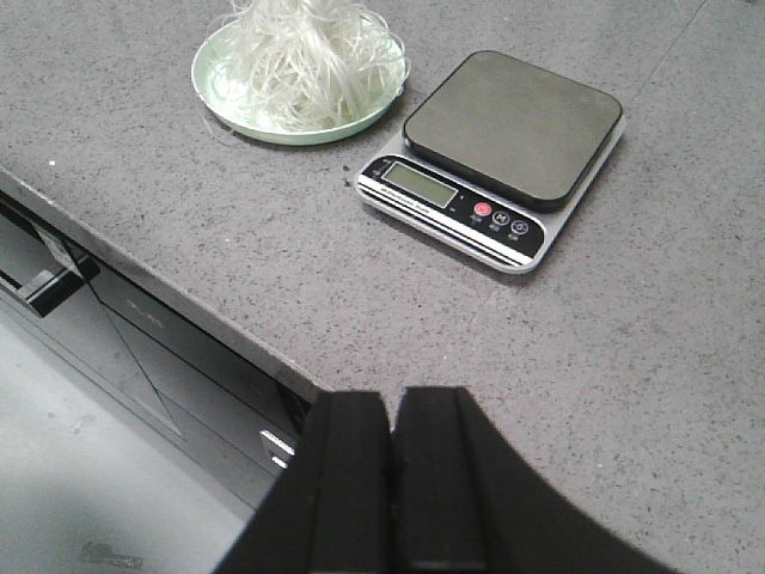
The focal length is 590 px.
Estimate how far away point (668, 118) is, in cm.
52.1
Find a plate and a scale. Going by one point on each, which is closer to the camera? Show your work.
Plate: at (256, 124), depth ≈ 47.5 cm
Scale: at (490, 166), depth ≈ 42.5 cm
Compare the depths: 42.5 < 47.5
Answer: scale
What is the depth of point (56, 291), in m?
0.67
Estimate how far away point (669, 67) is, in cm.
56.9
